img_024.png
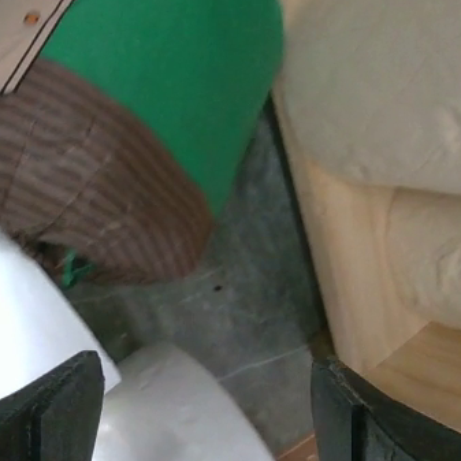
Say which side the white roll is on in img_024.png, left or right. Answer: right
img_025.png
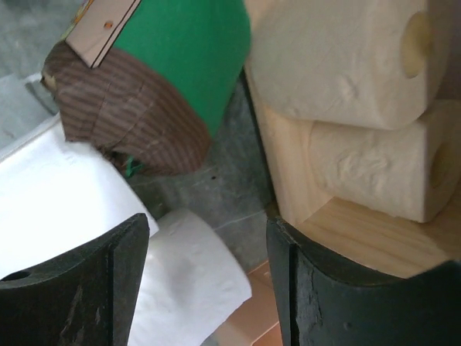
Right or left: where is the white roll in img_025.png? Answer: right
